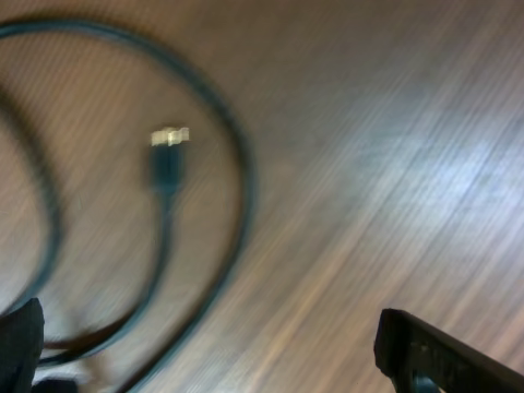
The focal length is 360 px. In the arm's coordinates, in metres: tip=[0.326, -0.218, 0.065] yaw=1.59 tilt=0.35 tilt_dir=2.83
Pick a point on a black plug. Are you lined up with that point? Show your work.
Black plug: at (168, 138)
Where the gripper would land: (196, 253)
Offset right in the picture ≈ -0.013 m
Offset up in the picture ≈ 0.054 m
Picture right, in the arm's axes = (cos(yaw), sin(yaw)) = (cos(1.59), sin(1.59)) = (-0.019, 1.000)
Picture up, in the arm's axes = (-sin(yaw), cos(yaw)) = (-1.000, -0.019)
Move = offset right × picture right + offset up × picture up = -0.013 × (-0.019, 1.000) + 0.054 × (-1.000, -0.019) = (-0.054, -0.014) m
New position = tip + move = (0.326, -0.218) + (-0.054, -0.014) = (0.272, -0.232) m
Length of the move = √((-0.054)² + (-0.014)²) = 0.056 m
Lined up (within 0.02 m)? 0.056 ≥ 0.02, so no
